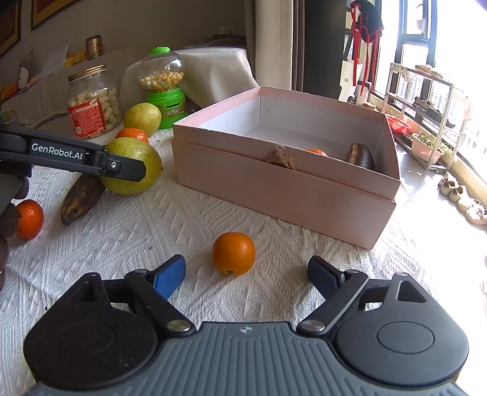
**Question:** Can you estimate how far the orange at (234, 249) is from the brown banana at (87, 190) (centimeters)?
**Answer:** Approximately 16.9 cm.

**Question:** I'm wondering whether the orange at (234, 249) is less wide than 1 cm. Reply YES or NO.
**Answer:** NO.

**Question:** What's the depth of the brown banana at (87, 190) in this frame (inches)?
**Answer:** Approximately 7.6 in.

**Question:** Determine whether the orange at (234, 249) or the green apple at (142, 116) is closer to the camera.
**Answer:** The orange.

